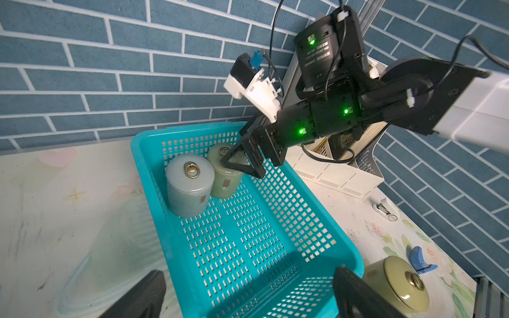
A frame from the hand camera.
the grey canister at [189, 170]/the turquoise basket closer to camera: The grey canister
the grey canister at [189, 170] physical width: 70 millimetres
the grey canister at [189, 170] length: 109 millimetres
